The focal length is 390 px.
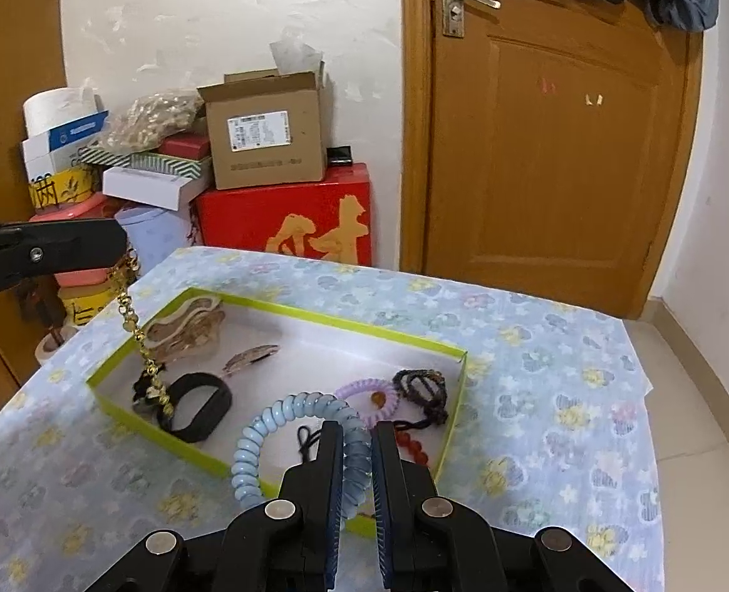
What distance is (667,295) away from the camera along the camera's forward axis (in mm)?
1090

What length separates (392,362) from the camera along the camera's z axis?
1.019ft

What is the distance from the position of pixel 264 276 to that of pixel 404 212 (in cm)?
63.8

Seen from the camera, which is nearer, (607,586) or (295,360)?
(607,586)

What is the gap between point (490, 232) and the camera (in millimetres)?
1011

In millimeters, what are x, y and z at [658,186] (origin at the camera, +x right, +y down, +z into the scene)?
(900, -366, 900)

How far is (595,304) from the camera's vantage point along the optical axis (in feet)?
3.772

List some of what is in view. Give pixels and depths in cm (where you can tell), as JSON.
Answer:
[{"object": "purple spiral tie", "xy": [366, 396]}, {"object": "black band", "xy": [203, 402]}, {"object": "pale blue spiral hair tie", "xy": [262, 437]}, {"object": "hair clip", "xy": [250, 358], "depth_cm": 31.7}, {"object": "small table", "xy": [544, 355], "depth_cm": 32.1}]

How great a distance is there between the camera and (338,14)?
73.1cm

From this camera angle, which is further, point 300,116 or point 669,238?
point 669,238

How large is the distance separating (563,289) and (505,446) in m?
1.029

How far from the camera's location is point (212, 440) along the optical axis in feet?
0.820

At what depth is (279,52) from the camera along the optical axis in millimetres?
648

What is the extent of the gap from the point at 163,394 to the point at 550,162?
999mm

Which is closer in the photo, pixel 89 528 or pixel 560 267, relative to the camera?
pixel 89 528

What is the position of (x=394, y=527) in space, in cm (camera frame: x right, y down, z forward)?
(0.7, 4.8, 7.0)

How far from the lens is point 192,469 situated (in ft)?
0.754

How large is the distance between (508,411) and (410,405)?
0.256ft
